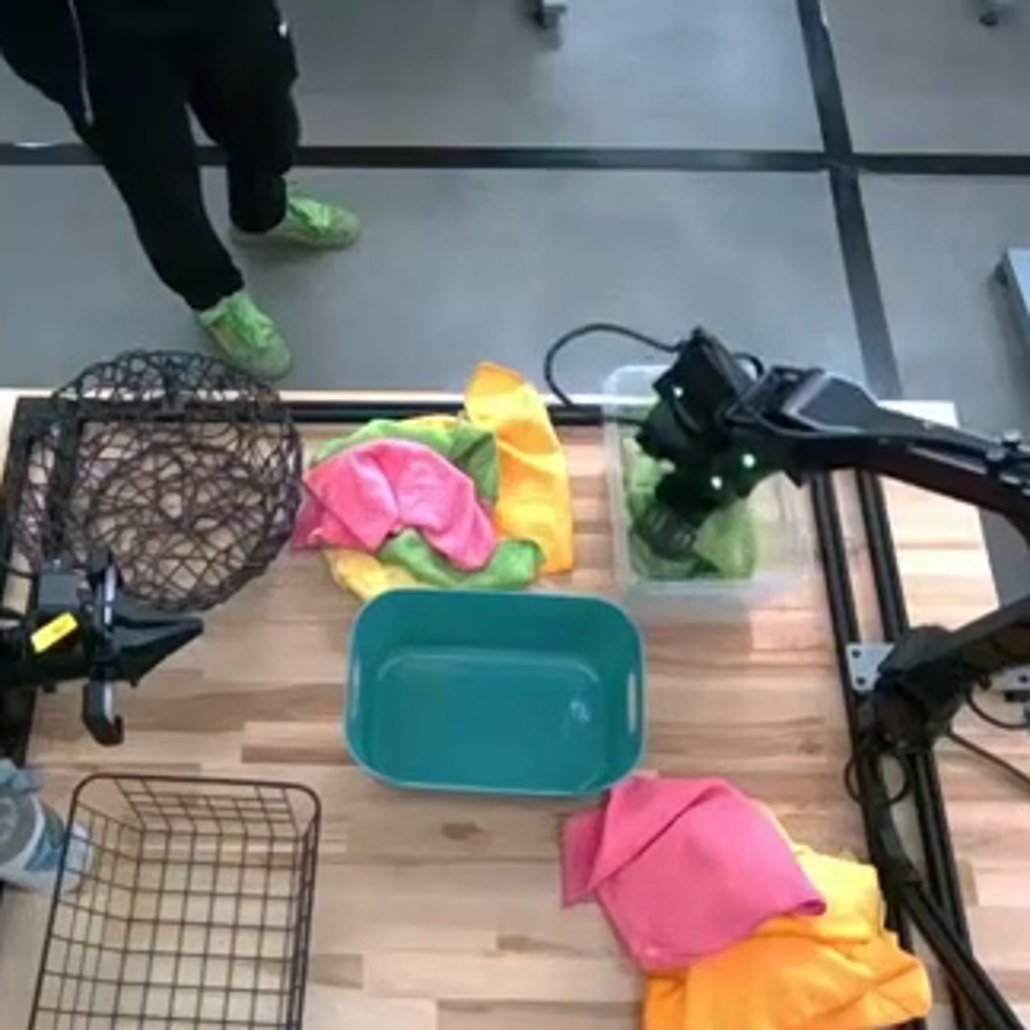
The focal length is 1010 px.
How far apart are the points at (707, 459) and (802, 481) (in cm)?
9.0
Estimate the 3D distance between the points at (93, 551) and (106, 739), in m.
0.17
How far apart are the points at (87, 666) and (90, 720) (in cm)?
6.8
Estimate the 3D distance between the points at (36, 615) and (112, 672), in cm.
8.5
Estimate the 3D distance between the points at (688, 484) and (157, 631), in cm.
50.3
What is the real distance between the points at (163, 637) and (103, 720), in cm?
9.4
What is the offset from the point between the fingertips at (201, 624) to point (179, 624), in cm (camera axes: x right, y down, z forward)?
-1.7, 0.0, -0.9
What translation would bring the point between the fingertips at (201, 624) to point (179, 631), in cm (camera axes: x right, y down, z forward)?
-1.7, 0.5, -1.3
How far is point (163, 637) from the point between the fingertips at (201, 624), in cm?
3.6
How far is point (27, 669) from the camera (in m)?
0.86
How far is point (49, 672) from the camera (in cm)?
86.0
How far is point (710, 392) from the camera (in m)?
0.85
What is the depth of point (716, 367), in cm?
83.9
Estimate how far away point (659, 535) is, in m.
0.93
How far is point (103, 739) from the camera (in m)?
0.83
